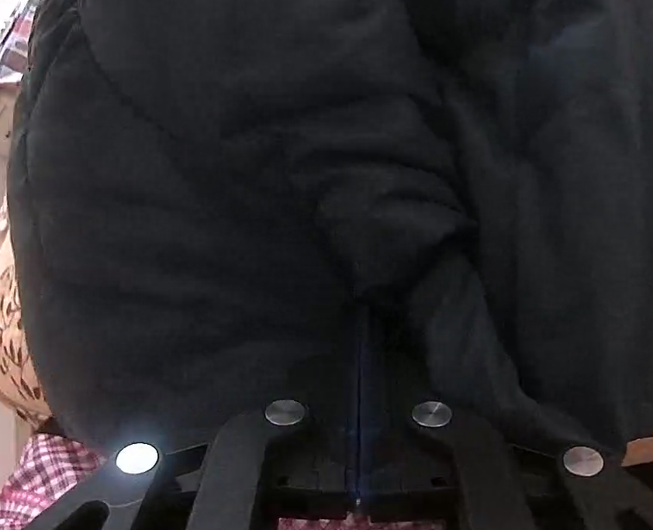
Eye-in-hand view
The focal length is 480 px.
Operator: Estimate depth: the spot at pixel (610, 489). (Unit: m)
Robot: 0.057 metres
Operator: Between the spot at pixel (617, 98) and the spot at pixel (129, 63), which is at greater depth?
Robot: the spot at pixel (129, 63)
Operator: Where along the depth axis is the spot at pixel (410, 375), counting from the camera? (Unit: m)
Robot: 0.091 metres
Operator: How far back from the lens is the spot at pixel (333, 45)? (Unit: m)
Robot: 0.080 metres
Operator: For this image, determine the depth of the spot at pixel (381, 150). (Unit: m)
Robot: 0.085 metres
